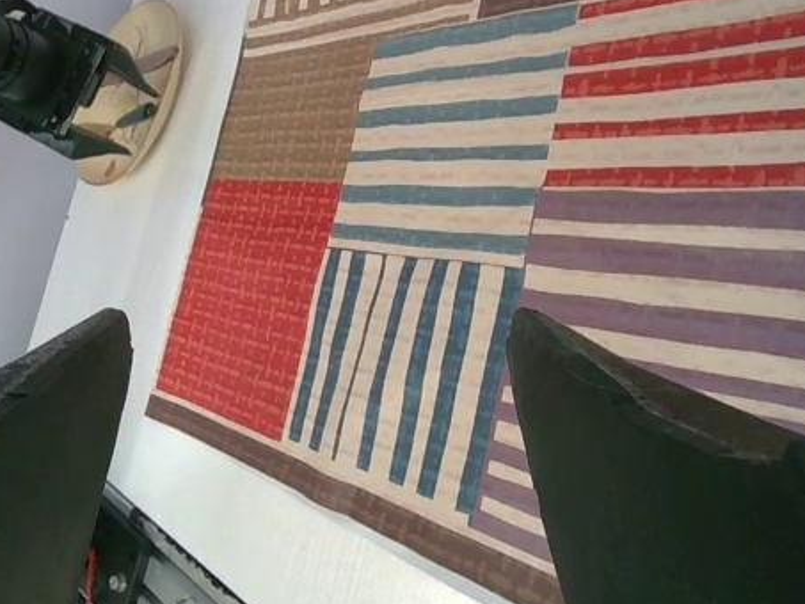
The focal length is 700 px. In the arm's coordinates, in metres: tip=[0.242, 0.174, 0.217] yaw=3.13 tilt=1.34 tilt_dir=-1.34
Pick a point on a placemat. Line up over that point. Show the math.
Placemat: pixel (581, 95)
Going straight down, the gripper lands at: (680, 397)
Offset right in the picture ~ -0.023 m
Offset up in the picture ~ 0.155 m
Picture right, in the arm's axes = (cos(yaw), sin(yaw)) = (cos(3.13), sin(3.13)) = (-1.000, 0.012)
Picture up, in the arm's axes = (-sin(yaw), cos(yaw)) = (-0.012, -1.000)
Move = offset right * picture right + offset up * picture up = -0.023 * (-1.000, 0.012) + 0.155 * (-0.012, -1.000) = (0.021, -0.155) m
Goal = tip + move = (0.242, 0.174) + (0.021, -0.155) = (0.263, 0.019) m
Length of the move = sqrt(0.021**2 + (-0.155)**2) = 0.156 m
Already lined up (within 0.02 m)? 0.156 >= 0.02, so no
